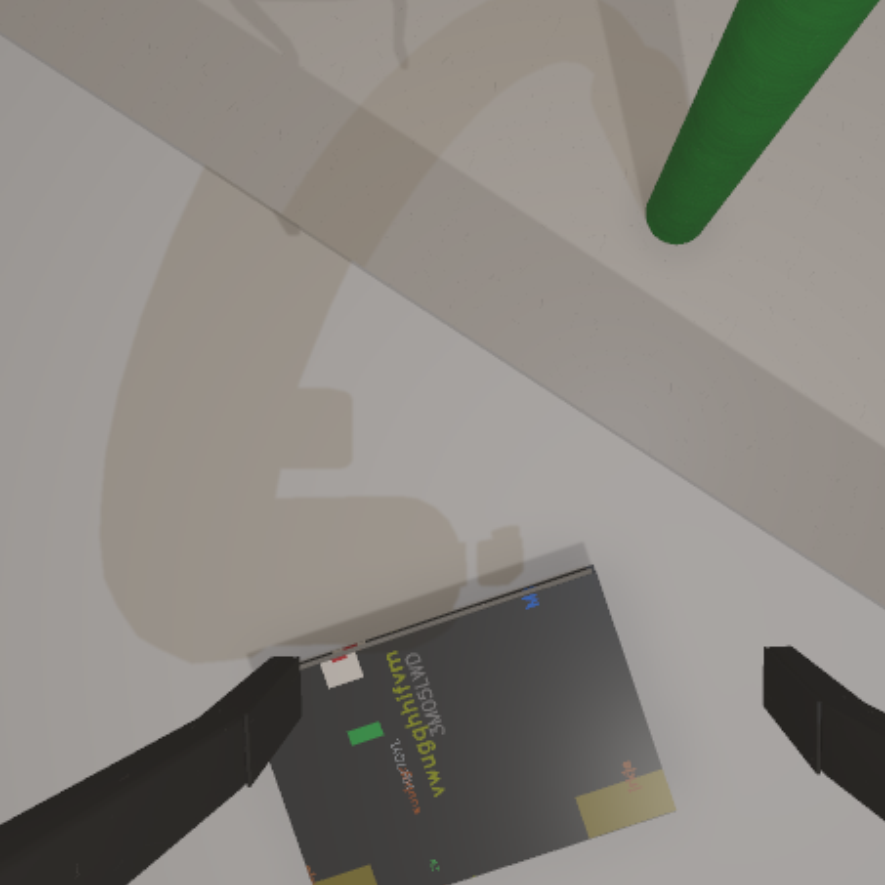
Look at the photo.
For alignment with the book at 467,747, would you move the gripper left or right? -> Left.
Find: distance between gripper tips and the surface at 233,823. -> About 360 millimetres.
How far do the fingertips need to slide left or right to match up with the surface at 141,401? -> Left: 220 millimetres.
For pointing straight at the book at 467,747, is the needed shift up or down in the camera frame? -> Down.
